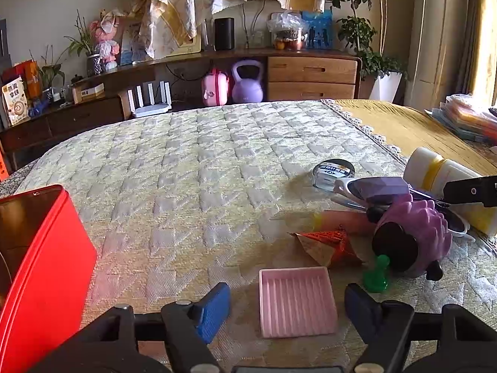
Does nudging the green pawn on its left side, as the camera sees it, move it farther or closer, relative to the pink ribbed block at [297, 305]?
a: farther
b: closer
a
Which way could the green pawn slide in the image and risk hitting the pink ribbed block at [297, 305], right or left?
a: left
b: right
a
